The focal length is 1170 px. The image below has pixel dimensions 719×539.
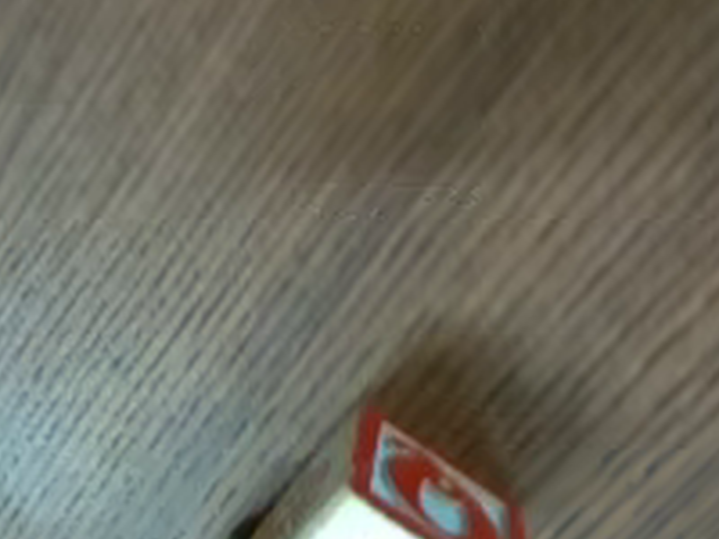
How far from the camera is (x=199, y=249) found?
168 millimetres

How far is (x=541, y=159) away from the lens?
161mm

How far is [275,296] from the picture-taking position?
169 mm

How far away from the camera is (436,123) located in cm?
16.1

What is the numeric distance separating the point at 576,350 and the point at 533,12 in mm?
46

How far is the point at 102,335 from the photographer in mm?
173

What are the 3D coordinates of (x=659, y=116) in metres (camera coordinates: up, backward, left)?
(0.019, -0.158, -0.038)

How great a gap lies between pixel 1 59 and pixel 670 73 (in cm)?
9.0

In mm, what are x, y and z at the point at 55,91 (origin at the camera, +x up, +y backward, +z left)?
(25, -164, 43)

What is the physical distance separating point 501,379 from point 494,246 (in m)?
0.020

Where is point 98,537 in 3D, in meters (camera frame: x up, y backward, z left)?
(-0.043, -0.182, 0.042)

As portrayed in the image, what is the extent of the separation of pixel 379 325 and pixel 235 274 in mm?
22

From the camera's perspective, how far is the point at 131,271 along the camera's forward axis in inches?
6.67

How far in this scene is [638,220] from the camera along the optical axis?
16.2cm

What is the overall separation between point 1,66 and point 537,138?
2.92 inches

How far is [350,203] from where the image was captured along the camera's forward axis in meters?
0.164

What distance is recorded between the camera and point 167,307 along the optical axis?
17.0cm

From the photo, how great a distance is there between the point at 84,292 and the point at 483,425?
0.203ft
